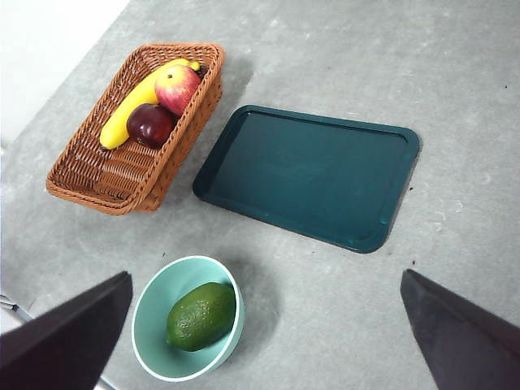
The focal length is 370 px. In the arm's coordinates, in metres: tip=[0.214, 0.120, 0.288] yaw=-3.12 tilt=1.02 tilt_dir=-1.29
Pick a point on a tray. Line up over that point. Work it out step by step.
Tray: at (326, 179)
Going straight down, the gripper lands at: (379, 385)
Gap right in the image ≈ -0.023 m
Gap up in the image ≈ 0.222 m
Image right, in the arm's axes = (cos(yaw), sin(yaw)) = (cos(-3.12), sin(-3.12)) = (-1.000, -0.022)
Image up, in the arm's axes = (-sin(yaw), cos(yaw)) = (0.022, -1.000)
Move = gap right · image right + gap up · image up = -0.023 · (-1.000, -0.022) + 0.222 · (0.022, -1.000) = (0.028, -0.221) m
Target = tip + move = (0.214, 0.120) + (0.028, -0.221) = (0.242, -0.101) m
Distance to move = √(0.028² + (-0.221)²) = 0.223 m
Lined up to begin with (within 0.02 m)? 0.223 ≥ 0.02, so no
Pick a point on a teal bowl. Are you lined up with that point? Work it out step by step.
Teal bowl: at (172, 365)
Going straight down, the gripper lands at: (379, 385)
Gap right in the image ≈ -0.194 m
Gap up in the image ≈ 0.021 m
Image right, in the arm's axes = (cos(yaw), sin(yaw)) = (cos(-3.12), sin(-3.12)) = (-1.000, -0.022)
Image up, in the arm's axes = (-sin(yaw), cos(yaw)) = (0.022, -1.000)
Move = gap right · image right + gap up · image up = -0.194 · (-1.000, -0.022) + 0.021 · (0.022, -1.000) = (0.194, -0.017) m
Target = tip + move = (0.214, 0.120) + (0.194, -0.017) = (0.408, 0.103) m
Distance to move = √(0.194² + (-0.017)²) = 0.195 m
Lined up (within 0.02 m)? 0.195 ≥ 0.02, so no
